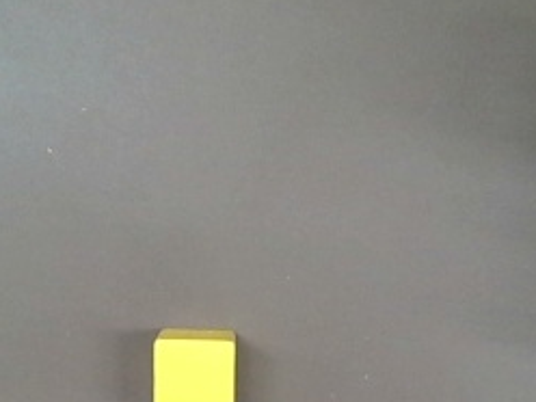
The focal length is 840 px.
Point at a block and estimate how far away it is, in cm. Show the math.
Location: (197, 362)
Endpoints: (154, 374), (234, 374)
Apparent span = 234 - 154 = 80 px
Physical span ≈ 4.8 cm
Depth = focal length * physical span / apparent span = 840 * 4.8 / 80 = 50.4 cm
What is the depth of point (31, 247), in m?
0.548
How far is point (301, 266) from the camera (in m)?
0.551
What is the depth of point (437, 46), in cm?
53.4
